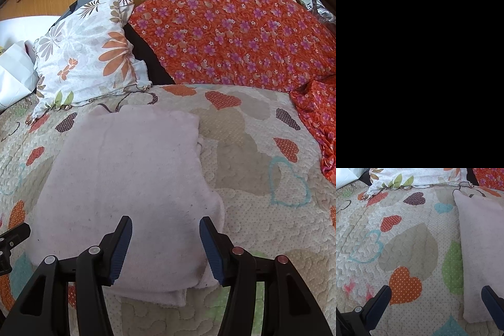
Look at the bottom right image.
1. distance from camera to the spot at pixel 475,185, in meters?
0.394 meters
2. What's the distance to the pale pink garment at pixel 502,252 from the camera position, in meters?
0.123 meters
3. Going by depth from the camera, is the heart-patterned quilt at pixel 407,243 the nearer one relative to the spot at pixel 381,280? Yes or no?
No
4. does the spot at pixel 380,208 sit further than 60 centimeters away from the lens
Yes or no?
No
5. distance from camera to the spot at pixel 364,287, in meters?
0.163 meters
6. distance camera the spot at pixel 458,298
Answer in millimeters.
134 millimeters
